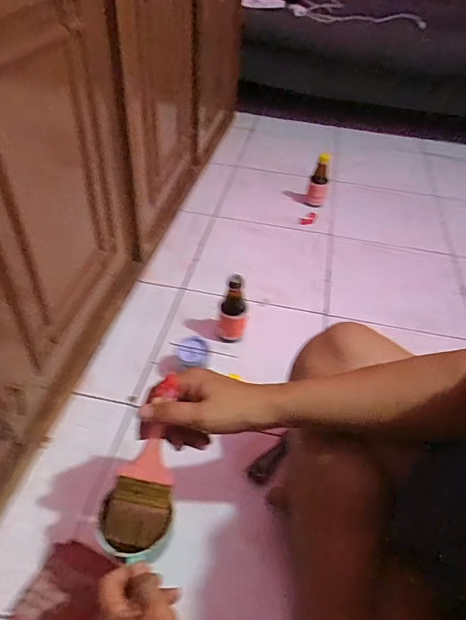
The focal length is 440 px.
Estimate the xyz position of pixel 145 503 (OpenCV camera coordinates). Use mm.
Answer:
(-90, 199, 452)

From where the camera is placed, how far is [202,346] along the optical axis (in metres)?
0.743

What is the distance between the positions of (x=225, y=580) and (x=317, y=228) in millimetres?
845

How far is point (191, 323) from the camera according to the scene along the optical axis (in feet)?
2.804

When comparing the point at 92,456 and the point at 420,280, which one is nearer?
the point at 92,456

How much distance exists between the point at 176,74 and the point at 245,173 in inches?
13.27

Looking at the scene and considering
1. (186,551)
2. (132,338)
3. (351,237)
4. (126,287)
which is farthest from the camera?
(351,237)

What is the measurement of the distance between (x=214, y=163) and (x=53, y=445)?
0.985 m

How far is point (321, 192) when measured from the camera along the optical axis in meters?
1.213

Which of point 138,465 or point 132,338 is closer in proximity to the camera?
point 138,465

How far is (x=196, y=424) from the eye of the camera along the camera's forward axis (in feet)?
1.382

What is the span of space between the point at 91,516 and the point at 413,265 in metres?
0.892

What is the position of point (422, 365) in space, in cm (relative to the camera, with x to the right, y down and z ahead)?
(21.0, 6.1, 48.7)

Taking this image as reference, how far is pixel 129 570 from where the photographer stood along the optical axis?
415mm

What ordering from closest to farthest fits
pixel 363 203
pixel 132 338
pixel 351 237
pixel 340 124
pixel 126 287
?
pixel 132 338
pixel 126 287
pixel 351 237
pixel 363 203
pixel 340 124

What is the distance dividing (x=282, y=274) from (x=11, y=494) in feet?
2.118

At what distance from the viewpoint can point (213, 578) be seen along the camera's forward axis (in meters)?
0.554

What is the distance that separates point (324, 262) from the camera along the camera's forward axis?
40.86 inches

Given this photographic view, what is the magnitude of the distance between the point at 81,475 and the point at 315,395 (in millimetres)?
373

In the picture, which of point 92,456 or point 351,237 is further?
point 351,237

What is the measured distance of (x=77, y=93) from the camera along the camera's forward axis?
60.9 cm

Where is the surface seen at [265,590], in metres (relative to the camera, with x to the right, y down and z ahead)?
(0.040, 0.352, 0.551)

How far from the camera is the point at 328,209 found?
3.929ft
